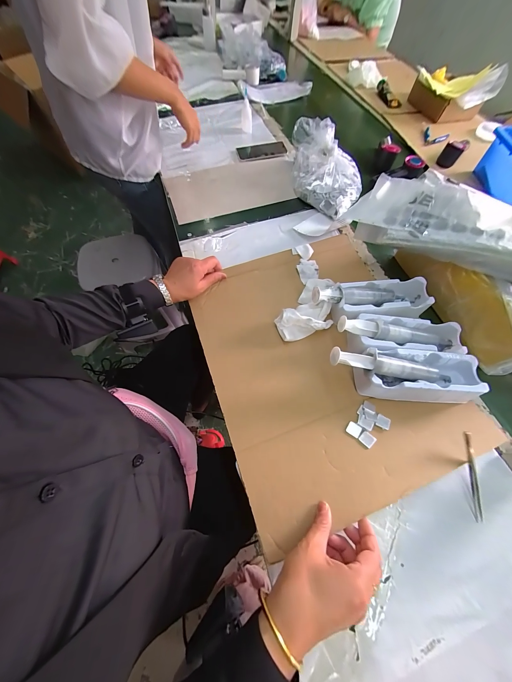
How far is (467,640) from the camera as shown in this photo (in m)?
0.293

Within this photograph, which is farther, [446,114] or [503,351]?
[446,114]

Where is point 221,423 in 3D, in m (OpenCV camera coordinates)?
(-0.162, 0.391, 1.102)

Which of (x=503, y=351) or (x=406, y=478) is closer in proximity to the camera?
(x=406, y=478)

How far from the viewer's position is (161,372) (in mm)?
840

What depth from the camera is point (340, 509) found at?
1.028 feet

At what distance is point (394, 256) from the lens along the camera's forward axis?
59.7cm

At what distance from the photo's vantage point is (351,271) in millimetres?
557

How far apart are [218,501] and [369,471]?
1.032 ft

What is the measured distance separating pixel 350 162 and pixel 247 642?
0.972 meters

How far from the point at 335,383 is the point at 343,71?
62.78 inches

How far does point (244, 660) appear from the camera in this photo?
8.46 inches

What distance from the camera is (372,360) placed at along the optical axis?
37.4 centimetres

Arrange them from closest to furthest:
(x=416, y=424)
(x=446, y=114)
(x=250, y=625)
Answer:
(x=250, y=625)
(x=416, y=424)
(x=446, y=114)

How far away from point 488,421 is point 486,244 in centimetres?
30.2

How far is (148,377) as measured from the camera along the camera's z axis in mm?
843

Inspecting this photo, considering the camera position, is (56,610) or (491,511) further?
(491,511)

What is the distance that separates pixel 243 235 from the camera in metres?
0.600

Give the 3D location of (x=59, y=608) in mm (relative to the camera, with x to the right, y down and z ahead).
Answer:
(-115, 157, 137)

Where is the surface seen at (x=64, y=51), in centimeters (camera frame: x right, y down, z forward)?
(-36.3, -54.9, 44.3)

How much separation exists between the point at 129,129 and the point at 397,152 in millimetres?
762

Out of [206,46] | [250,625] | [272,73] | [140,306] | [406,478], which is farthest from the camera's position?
[206,46]

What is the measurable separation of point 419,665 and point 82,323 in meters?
0.654
